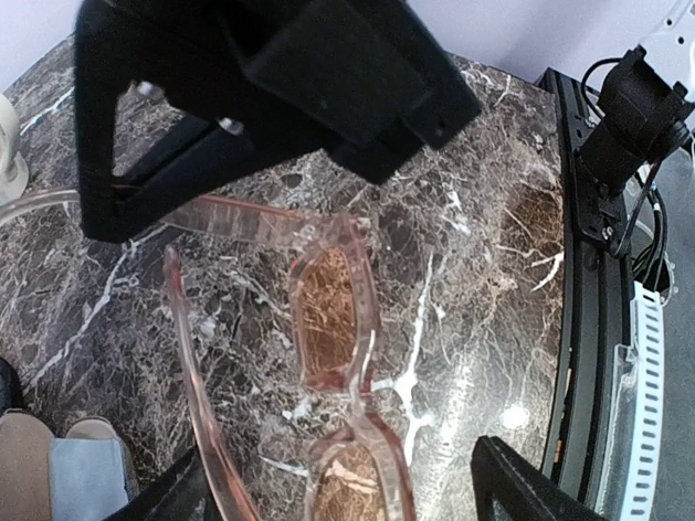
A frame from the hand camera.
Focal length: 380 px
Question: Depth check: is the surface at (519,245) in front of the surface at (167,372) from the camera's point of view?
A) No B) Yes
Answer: A

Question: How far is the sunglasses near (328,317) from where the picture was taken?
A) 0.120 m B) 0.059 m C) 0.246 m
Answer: C

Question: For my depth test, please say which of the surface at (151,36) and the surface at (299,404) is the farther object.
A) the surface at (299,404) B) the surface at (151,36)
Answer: A

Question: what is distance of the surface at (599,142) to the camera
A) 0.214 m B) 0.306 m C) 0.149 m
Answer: B

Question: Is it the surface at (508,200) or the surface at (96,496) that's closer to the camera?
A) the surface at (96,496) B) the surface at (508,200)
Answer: A

